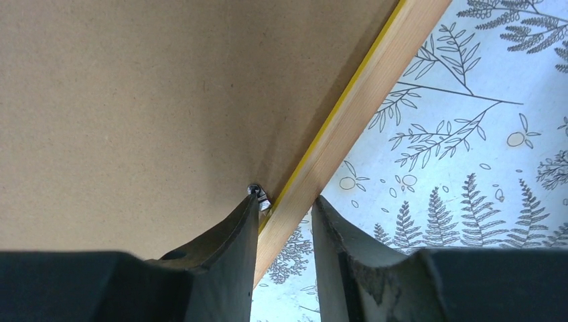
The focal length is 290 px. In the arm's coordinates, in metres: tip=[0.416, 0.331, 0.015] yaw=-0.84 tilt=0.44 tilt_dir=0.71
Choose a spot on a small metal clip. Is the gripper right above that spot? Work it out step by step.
Small metal clip: at (260, 196)
Spot straight below the gripper: (285, 191)
Gap right in the picture ≈ -0.013 m
Gap up in the picture ≈ 0.001 m
Picture right, in the arm's axes = (cos(yaw), sin(yaw)) = (cos(-0.84), sin(-0.84)) = (0.667, -0.745)
Picture up, in the arm's axes = (-sin(yaw), cos(yaw)) = (0.745, 0.667)
Move = gap right × picture right + gap up × picture up = -0.013 × (0.667, -0.745) + 0.001 × (0.745, 0.667) = (-0.008, 0.010) m
Target = tip + move = (0.416, 0.331) + (-0.008, 0.010) = (0.408, 0.341) m
Length of the move = √((-0.008)² + 0.010²) = 0.013 m
Lined up (within 0.02 m)? 0.013 < 0.02, so yes
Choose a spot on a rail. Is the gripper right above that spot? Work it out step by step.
Rail: at (362, 114)
Spot straight below the gripper: (285, 191)
Gap right in the picture ≈ 0.035 m
Gap up in the picture ≈ 0.045 m
Picture right, in the arm's axes = (cos(yaw), sin(yaw)) = (cos(-0.84), sin(-0.84)) = (0.667, -0.745)
Picture up, in the arm's axes = (-sin(yaw), cos(yaw)) = (0.745, 0.667)
Move = gap right × picture right + gap up × picture up = 0.035 × (0.667, -0.745) + 0.045 × (0.745, 0.667) = (0.057, 0.004) m
Target = tip + move = (0.416, 0.331) + (0.057, 0.004) = (0.473, 0.335) m
Length of the move = √(0.057² + 0.004²) = 0.057 m
Lined up (within 0.02 m)? 0.057 ≥ 0.02, so no
